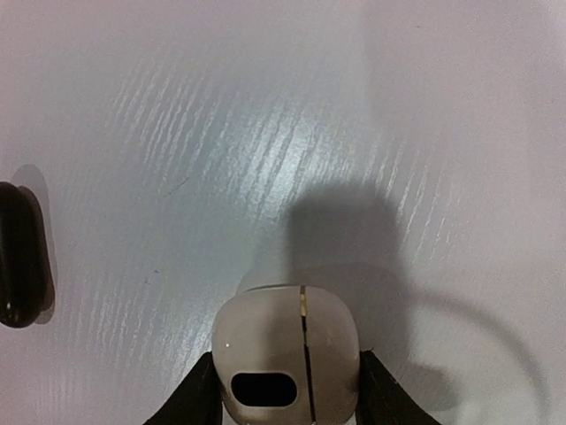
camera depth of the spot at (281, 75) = 97mm
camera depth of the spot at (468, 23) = 91mm
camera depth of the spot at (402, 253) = 95mm
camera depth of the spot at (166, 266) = 102mm
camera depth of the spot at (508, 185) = 91mm
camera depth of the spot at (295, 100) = 97mm
